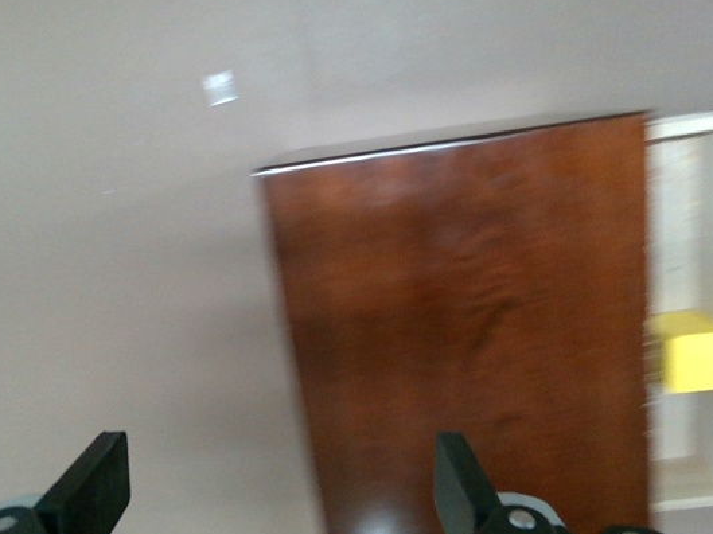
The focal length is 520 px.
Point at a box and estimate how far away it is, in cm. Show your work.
Location: (460, 322)
Endpoints: (295, 372), (644, 322)
Size in pixels = √((644 - 295)² + (372 - 322)²) = 353 px
Actual size ≈ 24.5 cm
Distance from the camera = focal length × actual size / size in pixels = 520 × 24.5 / 353 = 36.1 cm
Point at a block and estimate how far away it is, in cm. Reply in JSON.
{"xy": [698, 358], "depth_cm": 52.9}
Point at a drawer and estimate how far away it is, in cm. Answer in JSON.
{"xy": [686, 188], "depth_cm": 53.5}
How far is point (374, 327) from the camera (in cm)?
36.5
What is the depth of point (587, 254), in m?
0.347
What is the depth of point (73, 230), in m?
0.582
